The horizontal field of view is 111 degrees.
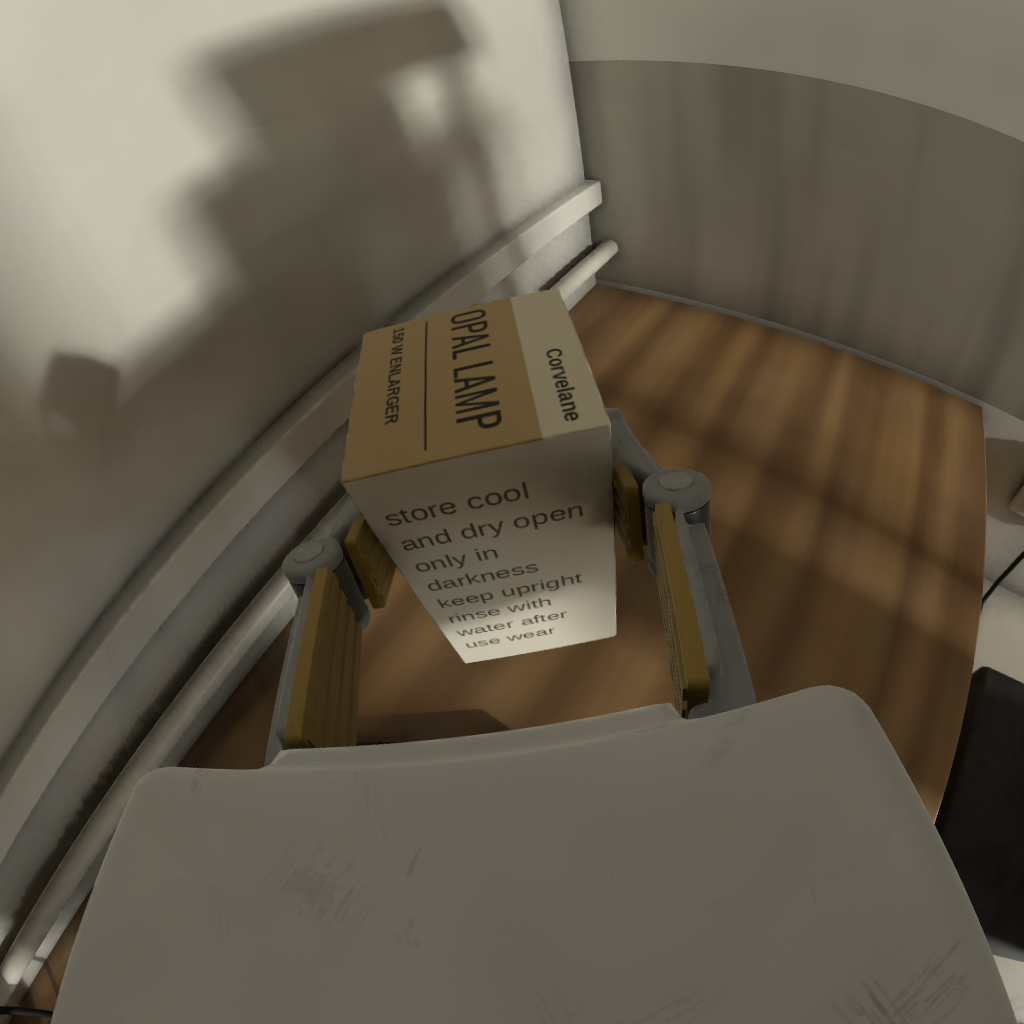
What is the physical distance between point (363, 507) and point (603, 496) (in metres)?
0.064

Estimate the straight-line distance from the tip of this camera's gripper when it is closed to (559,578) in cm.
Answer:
3.8

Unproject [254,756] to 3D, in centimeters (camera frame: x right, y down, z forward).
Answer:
(-15.1, 14.4, 26.1)

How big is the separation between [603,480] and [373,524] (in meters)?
0.062

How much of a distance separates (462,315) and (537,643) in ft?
0.432

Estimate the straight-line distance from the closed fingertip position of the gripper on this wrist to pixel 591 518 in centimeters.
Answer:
3.8

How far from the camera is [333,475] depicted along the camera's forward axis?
307 millimetres

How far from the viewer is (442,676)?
0.910 feet

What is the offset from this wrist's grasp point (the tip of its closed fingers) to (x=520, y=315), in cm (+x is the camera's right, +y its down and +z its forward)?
(0.8, -5.1, -1.8)

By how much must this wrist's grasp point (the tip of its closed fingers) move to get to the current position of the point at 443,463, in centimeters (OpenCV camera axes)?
(-1.1, -0.2, -4.8)

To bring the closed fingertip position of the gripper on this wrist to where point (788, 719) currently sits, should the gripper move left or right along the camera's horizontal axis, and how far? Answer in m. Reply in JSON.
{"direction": "right", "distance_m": 0.034}

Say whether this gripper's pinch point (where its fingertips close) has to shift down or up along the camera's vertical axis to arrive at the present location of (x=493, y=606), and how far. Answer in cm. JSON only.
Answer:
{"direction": "down", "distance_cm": 4.2}

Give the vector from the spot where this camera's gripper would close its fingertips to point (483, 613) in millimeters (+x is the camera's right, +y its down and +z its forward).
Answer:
(-5, 46, 14)

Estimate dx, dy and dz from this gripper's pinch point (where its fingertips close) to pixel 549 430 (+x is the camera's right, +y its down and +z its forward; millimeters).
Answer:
(14, -10, -50)

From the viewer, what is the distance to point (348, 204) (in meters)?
0.236

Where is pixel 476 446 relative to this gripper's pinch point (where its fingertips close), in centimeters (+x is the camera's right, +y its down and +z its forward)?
(-0.3, -0.6, -4.9)

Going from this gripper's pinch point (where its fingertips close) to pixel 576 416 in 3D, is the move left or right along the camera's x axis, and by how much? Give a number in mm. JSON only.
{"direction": "right", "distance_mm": 21}

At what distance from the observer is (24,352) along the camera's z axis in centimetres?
13.4

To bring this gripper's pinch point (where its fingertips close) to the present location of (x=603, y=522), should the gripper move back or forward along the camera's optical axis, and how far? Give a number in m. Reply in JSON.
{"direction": "back", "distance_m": 0.021}

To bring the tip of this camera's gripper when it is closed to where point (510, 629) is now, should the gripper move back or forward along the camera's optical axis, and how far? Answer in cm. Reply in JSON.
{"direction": "forward", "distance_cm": 2.8}
